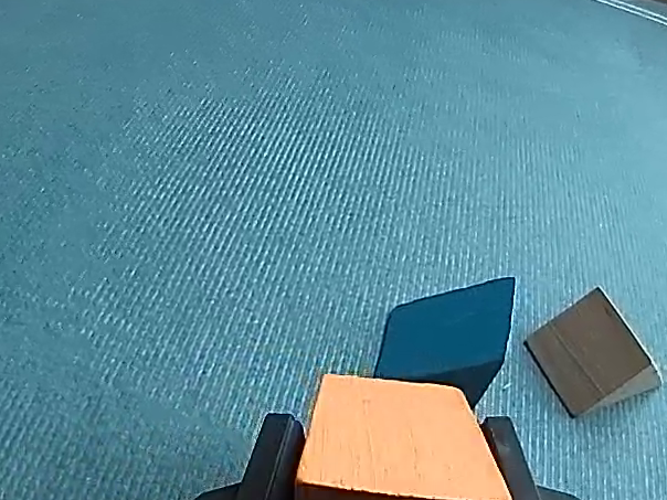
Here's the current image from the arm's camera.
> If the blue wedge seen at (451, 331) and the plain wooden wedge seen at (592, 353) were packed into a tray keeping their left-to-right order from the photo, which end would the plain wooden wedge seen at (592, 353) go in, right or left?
right
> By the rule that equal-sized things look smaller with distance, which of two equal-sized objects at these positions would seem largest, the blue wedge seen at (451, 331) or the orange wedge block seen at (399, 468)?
the orange wedge block
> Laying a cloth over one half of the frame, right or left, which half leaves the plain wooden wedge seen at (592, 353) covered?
right
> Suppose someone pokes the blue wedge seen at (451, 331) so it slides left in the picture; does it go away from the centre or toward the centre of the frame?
toward the centre
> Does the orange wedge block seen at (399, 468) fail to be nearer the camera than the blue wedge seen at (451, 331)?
no
